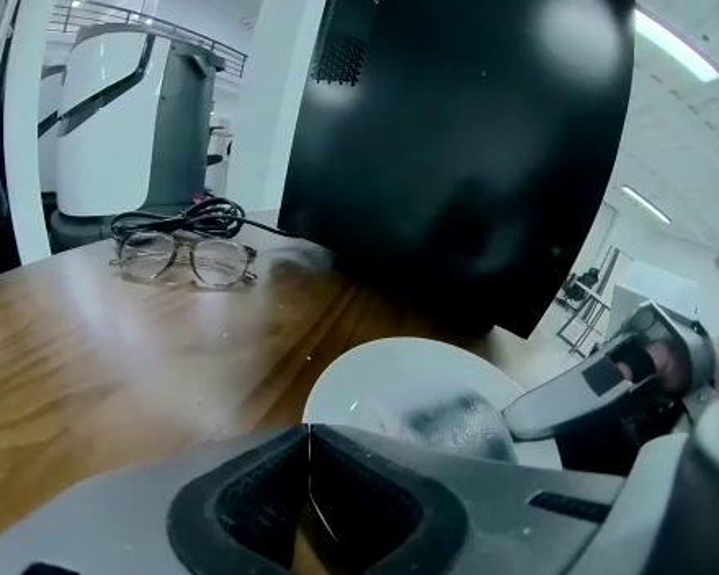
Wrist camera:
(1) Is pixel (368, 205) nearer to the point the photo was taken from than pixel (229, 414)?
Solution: nope
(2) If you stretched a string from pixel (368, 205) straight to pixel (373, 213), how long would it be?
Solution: 1.2 centimetres
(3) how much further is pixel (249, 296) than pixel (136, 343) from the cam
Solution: 9.9 centimetres
